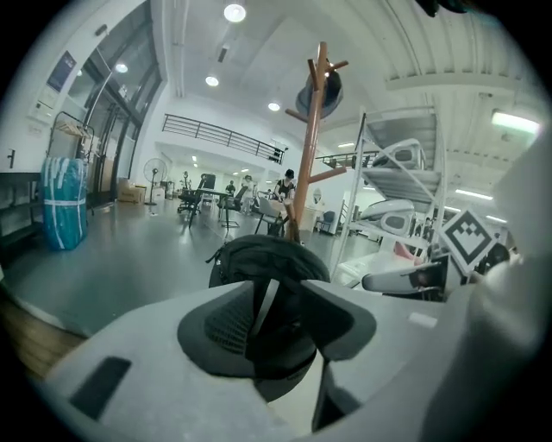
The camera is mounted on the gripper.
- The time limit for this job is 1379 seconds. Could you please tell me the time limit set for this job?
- The time limit for this job is 1379 seconds.
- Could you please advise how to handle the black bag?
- Grip the fabric firmly and lift slowly
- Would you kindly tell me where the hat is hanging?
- The hat is hanging on a peg near the top of the wooden stand.
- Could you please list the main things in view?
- Black bag, wooden coat stand, metal shelves, blue wrapped bundle, standing fan, tables, chairs
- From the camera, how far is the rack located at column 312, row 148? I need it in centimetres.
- Close to 31cm.
